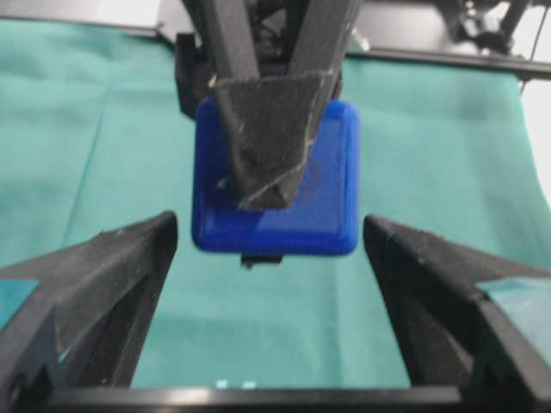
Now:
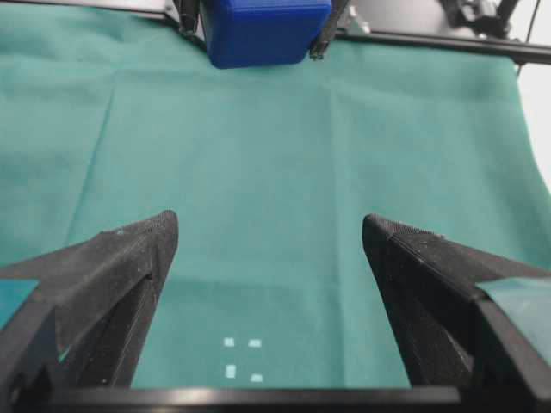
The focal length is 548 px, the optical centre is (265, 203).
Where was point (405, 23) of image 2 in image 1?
[405, 39]
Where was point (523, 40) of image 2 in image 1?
[527, 57]
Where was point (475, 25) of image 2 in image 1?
[478, 41]
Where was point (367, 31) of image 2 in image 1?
[366, 48]
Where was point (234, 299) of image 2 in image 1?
[227, 338]
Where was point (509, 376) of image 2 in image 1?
on the gripper
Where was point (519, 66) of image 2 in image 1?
[523, 83]
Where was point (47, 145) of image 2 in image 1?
[33, 171]
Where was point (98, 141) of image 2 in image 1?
[86, 166]
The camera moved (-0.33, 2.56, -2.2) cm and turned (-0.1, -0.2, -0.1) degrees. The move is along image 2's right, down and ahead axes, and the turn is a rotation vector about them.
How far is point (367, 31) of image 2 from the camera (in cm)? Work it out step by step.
Match in image 1: (366, 48)
Lens distortion: small
Corrected for the turn = (366, 48) rotated by (0.1, 0.2, 0.1) degrees = (368, 47)
Parallax in y = 47 - 31 = 16 px
Pixels from centre = 47 - 203 = -156 px
Depth = (focal length * move down - pixels from centre * move ahead) / parallax = (548 * 2.56 - (-156) * (-2.2)) / 16 = (1402.88 - 343.2) / 16 = 1059.68 / 16 = 66.2 cm
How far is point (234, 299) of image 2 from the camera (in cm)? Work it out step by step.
Match in image 1: (227, 338)
Lens distortion: small
Corrected for the turn = (227, 338) rotated by (0.1, 0.2, 0.1) degrees = (229, 337)
Parallax in y = 337 - 299 = 38 px
Pixels from centre = 337 - 203 = 134 px
Depth = (focal length * move down - pixels from centre * move ahead) / parallax = (548 * 2.56 - 134 * (-2.2)) / 38 = (1402.88 - (-294.8)) / 38 = 1697.68 / 38 = 44.7 cm
